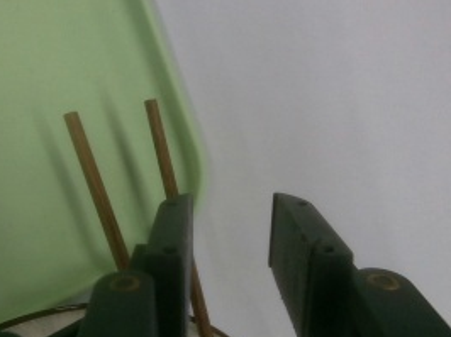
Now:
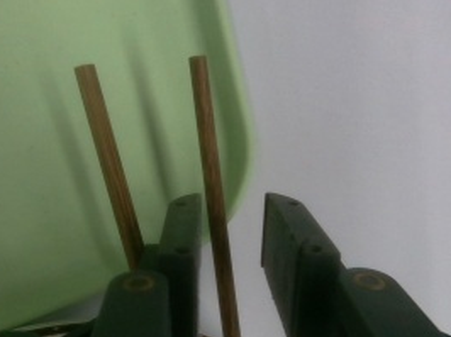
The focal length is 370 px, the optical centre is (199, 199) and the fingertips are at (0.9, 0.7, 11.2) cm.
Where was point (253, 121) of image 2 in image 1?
[205, 142]
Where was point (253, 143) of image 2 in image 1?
[206, 159]
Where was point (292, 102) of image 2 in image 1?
[236, 125]
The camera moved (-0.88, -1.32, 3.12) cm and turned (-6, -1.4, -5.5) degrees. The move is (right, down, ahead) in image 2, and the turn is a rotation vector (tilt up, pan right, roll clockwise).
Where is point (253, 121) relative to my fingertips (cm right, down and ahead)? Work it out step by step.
Same point in image 1: (205, 142)
Lens distortion: small
Corrected for the turn = (205, 142) rotated by (6, 1.4, 5.5) degrees = (222, 103)
Parallax in x = 222 - 253 = -31 px
Pixels from centre = 222 - 199 = 23 px
Depth = (focal length * move right - pixels from centre * move ahead) / parallax = (370 * (-0.88) - 23 * 3.12) / (-31) = (-325.6 - 71.76) / (-31) = -397.36 / (-31) = 12.8 cm
Right of the camera = (x - centre x) * depth / focal length = (253 - 199) * 12.8 / 370 = 1.9 cm
Down from the camera = (y - centre y) * depth / focal length = (121 - 199) * 12.8 / 370 = -2.7 cm
Offset = (right, down, depth) - fingertips = (1.9, -2.7, 12.8) - (0.9, 0.7, 11.2) = (1.0, -3.4, 1.6) cm
Between the fingers? no
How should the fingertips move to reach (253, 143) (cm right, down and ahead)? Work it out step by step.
Same point in image 1: (206, 159)
Lens distortion: small
Corrected for the turn = (206, 159) rotated by (6, 1.4, 5.5) degrees = (221, 121)
Parallax in x = 221 - 253 = -32 px
Pixels from centre = 221 - 199 = 22 px
Depth = (focal length * move right - pixels from centre * move ahead) / parallax = (370 * (-0.88) - 22 * 3.12) / (-32) = (-325.6 - 68.64) / (-32) = -394.24 / (-32) = 12.3 cm
Right of the camera = (x - centre x) * depth / focal length = (253 - 199) * 12.3 / 370 = 1.8 cm
Down from the camera = (y - centre y) * depth / focal length = (143 - 199) * 12.3 / 370 = -1.9 cm
Offset = (right, down, depth) - fingertips = (1.8, -1.9, 12.3) - (0.9, 0.7, 11.2) = (0.9, -2.6, 1.1) cm
Between the fingers? no
